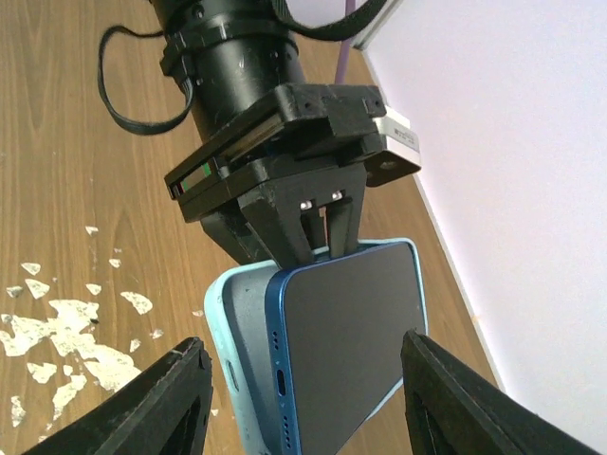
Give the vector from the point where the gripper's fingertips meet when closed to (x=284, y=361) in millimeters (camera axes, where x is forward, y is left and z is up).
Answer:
(25, 7, -10)

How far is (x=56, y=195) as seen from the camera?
316 millimetres

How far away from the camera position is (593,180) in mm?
422

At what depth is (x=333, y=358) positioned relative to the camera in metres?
0.14

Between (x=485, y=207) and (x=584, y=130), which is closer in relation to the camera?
(x=584, y=130)

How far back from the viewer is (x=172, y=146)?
39.5cm

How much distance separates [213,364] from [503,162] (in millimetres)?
449

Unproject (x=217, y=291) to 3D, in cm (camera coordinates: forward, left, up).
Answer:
(13.8, 3.3, -2.3)

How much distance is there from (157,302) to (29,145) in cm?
17.9

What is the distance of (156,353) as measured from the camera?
30.5 cm

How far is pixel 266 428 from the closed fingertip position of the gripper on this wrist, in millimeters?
54

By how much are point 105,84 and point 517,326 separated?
58.7 centimetres

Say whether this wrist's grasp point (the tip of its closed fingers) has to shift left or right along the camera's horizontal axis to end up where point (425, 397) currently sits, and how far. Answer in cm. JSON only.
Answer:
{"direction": "right", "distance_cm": 2.6}

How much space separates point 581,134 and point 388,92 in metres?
0.33

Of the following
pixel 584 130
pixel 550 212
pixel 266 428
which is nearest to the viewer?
pixel 266 428

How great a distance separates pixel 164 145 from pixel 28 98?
123 mm

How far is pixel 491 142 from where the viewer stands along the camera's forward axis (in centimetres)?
52.0

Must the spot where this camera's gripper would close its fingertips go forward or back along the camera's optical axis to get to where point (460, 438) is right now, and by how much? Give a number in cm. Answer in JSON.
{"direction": "back", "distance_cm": 2.9}

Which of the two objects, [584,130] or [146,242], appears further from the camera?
[584,130]

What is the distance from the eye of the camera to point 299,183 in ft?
0.49

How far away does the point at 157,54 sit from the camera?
0.44 metres

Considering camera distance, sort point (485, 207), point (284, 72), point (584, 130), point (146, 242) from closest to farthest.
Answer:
point (284, 72)
point (146, 242)
point (584, 130)
point (485, 207)

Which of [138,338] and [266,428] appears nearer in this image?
[266,428]

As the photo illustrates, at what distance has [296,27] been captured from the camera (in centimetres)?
15.9

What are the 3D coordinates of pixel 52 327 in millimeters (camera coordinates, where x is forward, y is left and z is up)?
(276, 190, -74)

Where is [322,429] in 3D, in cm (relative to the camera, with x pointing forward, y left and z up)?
(12.9, -0.6, -7.0)

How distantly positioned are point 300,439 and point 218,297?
56mm
